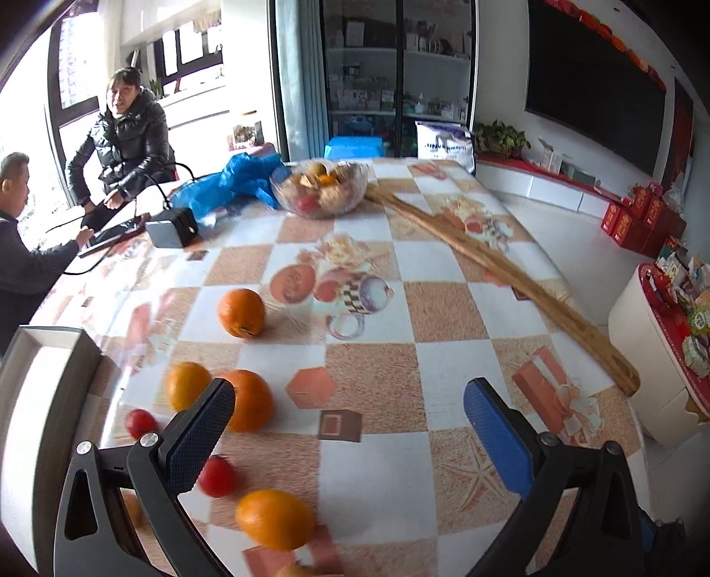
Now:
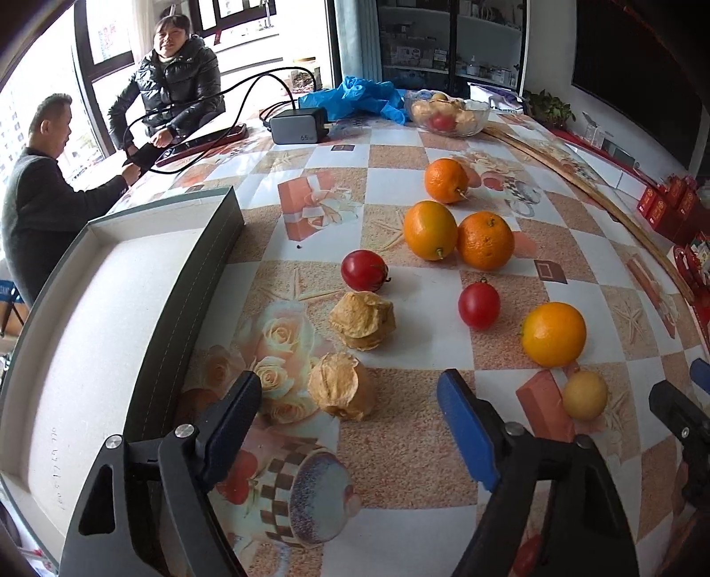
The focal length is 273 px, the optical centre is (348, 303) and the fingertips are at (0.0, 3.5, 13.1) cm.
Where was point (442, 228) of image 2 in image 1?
[188, 388]
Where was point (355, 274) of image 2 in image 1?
[133, 432]
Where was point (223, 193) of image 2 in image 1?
[78, 332]
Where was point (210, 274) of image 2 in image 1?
[72, 408]
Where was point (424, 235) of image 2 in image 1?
[174, 395]
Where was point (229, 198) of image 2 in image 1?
[81, 338]
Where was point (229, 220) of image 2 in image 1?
[79, 361]
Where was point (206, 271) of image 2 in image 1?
[67, 405]
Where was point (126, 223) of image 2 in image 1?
[38, 334]
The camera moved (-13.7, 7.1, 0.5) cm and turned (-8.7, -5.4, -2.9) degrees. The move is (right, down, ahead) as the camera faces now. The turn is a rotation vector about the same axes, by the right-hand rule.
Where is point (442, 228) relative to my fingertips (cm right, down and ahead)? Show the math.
In image 1: (188, 388)
Lens distortion: too large to triangulate
Depth by eye ≈ 14.2 cm
Right of the camera ≈ 5.3 cm
Down from the camera ≈ -4.2 cm
Offset = (right, down, depth) - fingertips = (5.3, -4.2, 14.2) - (0.0, 3.5, 13.1) = (5.3, -7.7, 1.1) cm
Would the fingertips close on that exact spot? no
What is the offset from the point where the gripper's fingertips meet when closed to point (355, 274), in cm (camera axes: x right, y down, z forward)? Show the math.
In image 1: (133, 432)
Lens distortion: too large to triangulate
Depth by eye ≈ 14.0 cm
Right of the camera = (x - centre x) * depth / focal length = (355 - 348) * 14.0 / 273 = 0.4 cm
Down from the camera = (y - centre y) * depth / focal length = (274 - 303) * 14.0 / 273 = -1.5 cm
Offset = (right, down, depth) - fingertips = (0.4, -1.5, 14.0) - (0.0, 3.5, 13.1) = (0.4, -5.0, 0.9) cm
Would the fingertips close on that exact spot? no
